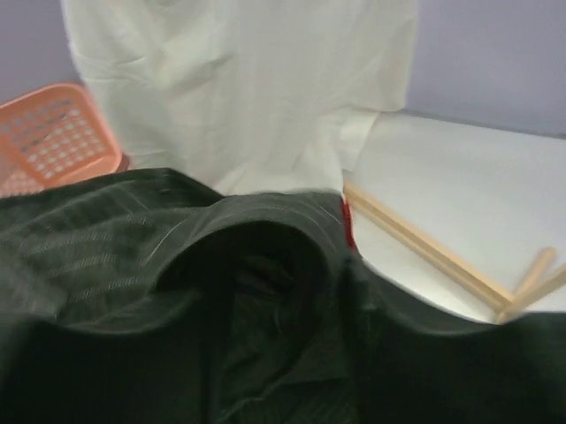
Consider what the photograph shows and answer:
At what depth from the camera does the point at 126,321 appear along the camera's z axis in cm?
7.1

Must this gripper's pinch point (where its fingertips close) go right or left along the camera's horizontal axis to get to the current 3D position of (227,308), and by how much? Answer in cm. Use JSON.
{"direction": "left", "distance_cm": 2.1}

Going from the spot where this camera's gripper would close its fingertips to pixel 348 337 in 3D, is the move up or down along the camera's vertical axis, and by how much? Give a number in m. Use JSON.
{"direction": "down", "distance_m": 0.026}

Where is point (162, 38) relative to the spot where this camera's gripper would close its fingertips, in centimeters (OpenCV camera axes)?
(-14.1, -21.6, 23.5)

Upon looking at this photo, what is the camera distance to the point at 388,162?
695 mm

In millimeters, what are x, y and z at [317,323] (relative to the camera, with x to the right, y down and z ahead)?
(12, 43, 139)

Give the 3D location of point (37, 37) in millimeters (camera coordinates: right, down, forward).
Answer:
(-564, -402, 770)

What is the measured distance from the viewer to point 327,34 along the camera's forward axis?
1.514ft

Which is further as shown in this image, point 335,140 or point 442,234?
point 335,140

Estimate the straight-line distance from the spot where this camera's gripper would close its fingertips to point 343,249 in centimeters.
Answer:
2.6

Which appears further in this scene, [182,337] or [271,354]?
[271,354]

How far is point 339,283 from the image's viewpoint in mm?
131

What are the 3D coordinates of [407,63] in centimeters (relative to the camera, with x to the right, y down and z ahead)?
(20.0, -25.9, 58.2)

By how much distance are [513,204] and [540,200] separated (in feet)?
0.174

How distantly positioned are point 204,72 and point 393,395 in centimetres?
42.0

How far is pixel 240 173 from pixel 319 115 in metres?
0.187

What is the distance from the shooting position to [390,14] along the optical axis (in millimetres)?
491

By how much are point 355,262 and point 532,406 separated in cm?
8.6

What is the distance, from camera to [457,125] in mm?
739

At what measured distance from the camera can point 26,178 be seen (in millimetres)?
645

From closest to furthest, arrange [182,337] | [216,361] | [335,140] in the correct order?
[182,337] < [216,361] < [335,140]

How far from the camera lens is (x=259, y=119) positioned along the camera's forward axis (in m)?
0.550

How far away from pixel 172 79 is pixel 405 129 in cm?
51.2

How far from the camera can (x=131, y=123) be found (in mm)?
439

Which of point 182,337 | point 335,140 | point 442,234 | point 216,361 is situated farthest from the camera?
point 335,140

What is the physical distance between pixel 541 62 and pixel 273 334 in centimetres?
74.6

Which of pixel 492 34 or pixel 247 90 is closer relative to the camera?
pixel 247 90
